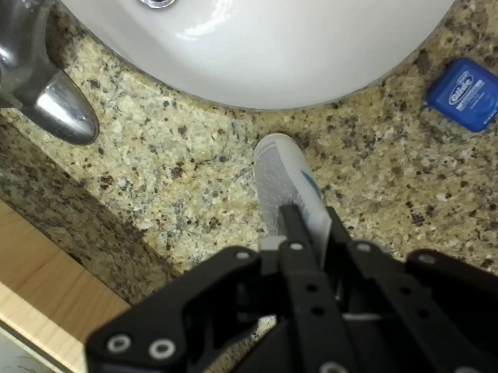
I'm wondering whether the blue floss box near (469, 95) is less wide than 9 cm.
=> yes
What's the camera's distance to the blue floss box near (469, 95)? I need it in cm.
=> approximately 28.4 cm
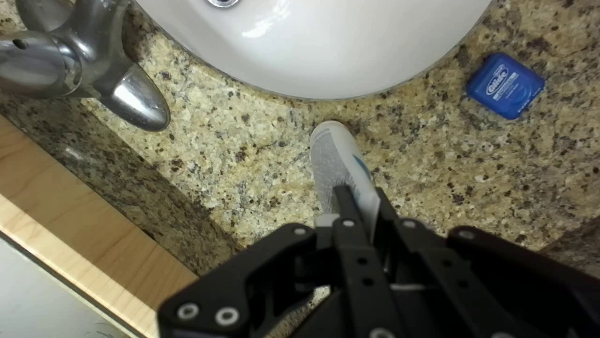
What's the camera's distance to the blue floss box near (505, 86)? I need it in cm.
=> approximately 28.4 cm
